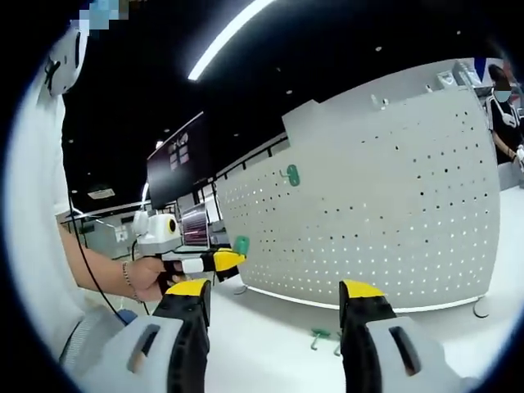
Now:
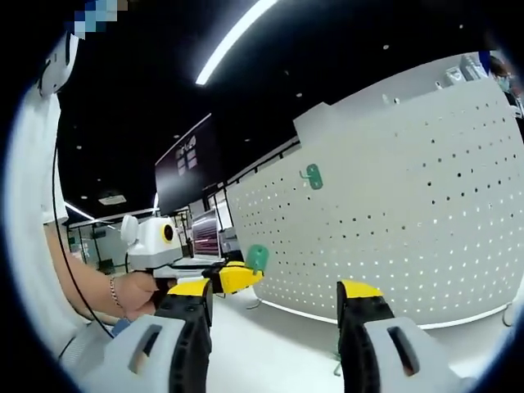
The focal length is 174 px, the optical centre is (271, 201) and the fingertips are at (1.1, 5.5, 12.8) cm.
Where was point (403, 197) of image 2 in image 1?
[378, 193]
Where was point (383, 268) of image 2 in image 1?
[364, 254]
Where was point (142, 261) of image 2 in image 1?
[153, 248]
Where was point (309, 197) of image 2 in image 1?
[288, 193]
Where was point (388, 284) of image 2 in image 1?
[369, 268]
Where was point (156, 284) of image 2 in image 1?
[164, 266]
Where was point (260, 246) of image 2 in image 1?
[245, 236]
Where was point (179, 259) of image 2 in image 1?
[179, 246]
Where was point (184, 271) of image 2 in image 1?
[186, 255]
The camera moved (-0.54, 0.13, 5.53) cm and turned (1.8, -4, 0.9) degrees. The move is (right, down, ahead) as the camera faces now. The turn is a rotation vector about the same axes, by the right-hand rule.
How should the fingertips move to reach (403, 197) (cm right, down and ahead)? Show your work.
Match in image 1: (378, 193)
Lens distortion: too large to triangulate
Depth ≈ 19.0 cm
Right of the camera ≈ 18.2 cm
Down from the camera ≈ -0.5 cm
Offset = (right, down, depth) − fingertips = (18.2, -0.5, 19.0) − (1.1, 5.5, 12.8) = (17.1, -6.0, 6.2) cm
Would the fingertips close on that exact spot? no
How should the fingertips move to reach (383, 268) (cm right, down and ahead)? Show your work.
Match in image 1: (364, 254)
Lens distortion: too large to triangulate
Depth ≈ 21.9 cm
Right of the camera ≈ 17.8 cm
Down from the camera ≈ 10.8 cm
Offset = (right, down, depth) − fingertips = (17.8, 10.8, 21.9) − (1.1, 5.5, 12.8) = (16.7, 5.3, 9.1) cm
Would the fingertips close on that exact spot? no
